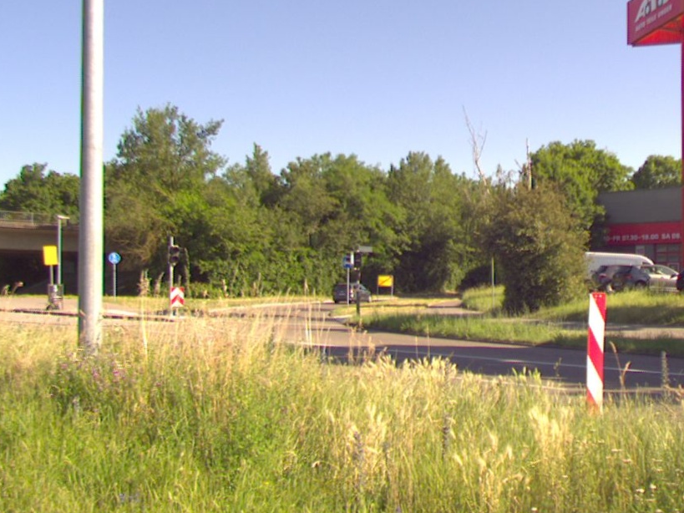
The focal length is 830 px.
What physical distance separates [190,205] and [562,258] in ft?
160

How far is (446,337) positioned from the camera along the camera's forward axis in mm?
25662

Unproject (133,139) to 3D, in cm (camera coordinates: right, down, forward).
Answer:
(-1794, -999, 7646)

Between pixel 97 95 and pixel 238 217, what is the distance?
64.7m

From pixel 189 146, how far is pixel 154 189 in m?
4.90

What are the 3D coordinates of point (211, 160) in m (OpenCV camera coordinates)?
(-11.72, -8.59, 79.71)

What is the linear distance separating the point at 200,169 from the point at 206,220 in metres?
5.02

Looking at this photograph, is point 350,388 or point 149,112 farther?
point 149,112

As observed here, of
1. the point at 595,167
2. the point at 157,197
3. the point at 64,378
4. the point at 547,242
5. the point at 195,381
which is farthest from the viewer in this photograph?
the point at 157,197

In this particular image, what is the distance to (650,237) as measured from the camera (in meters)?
59.4

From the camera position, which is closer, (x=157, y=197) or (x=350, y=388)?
(x=350, y=388)

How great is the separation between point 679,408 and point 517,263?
2639 cm

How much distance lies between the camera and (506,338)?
23095 millimetres

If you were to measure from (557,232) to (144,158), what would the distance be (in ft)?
164

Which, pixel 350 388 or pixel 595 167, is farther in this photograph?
pixel 595 167

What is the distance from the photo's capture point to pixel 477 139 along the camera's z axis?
154 ft

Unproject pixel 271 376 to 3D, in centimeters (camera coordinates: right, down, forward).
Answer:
(-56, 95, 696)

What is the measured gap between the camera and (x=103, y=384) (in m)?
7.59

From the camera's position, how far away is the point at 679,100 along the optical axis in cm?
3608

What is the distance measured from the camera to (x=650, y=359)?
59.2 feet

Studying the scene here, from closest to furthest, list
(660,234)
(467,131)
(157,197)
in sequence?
(467,131) → (660,234) → (157,197)

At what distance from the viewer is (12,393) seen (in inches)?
346

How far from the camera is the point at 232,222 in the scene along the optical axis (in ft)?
237
